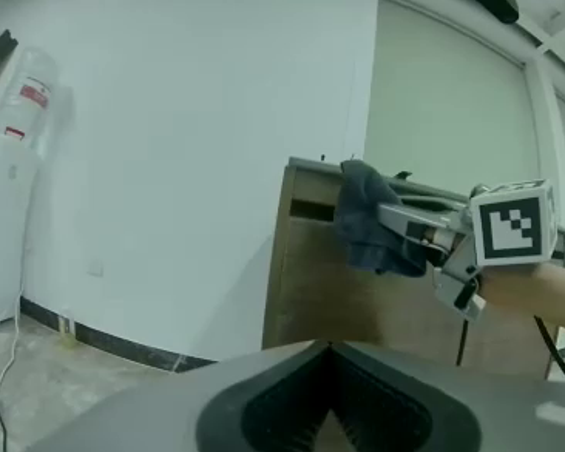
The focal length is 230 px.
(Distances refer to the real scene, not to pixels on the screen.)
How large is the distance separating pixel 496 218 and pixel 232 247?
2.760 ft

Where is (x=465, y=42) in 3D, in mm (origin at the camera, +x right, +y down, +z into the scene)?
(1328, -1441, 1157)

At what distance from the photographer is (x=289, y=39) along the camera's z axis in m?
0.962

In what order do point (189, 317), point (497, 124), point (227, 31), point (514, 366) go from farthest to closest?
point (497, 124) → point (227, 31) → point (189, 317) → point (514, 366)

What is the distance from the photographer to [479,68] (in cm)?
114.2

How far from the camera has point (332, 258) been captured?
1.172ft

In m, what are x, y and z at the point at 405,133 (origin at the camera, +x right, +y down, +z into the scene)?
(0.669, -0.526, 1.129)

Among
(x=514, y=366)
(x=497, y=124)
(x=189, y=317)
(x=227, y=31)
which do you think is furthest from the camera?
(x=497, y=124)

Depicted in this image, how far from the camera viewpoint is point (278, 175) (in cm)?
91.4

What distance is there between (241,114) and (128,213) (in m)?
0.615

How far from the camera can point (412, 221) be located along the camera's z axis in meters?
0.224

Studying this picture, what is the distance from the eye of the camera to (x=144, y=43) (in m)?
0.960

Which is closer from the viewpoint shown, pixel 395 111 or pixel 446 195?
pixel 446 195

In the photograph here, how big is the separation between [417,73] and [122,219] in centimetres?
177.0

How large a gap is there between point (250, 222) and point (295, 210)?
1.817ft

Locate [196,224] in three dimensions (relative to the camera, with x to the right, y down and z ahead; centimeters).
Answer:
(-33.4, -0.6, 90.0)

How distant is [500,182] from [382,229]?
1.550 metres

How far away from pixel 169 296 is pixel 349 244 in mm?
849

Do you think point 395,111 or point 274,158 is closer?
point 274,158

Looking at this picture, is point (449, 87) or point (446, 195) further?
point (449, 87)

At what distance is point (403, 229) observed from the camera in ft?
0.768

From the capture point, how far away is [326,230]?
360 mm

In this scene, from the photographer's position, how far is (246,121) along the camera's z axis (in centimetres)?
92.9
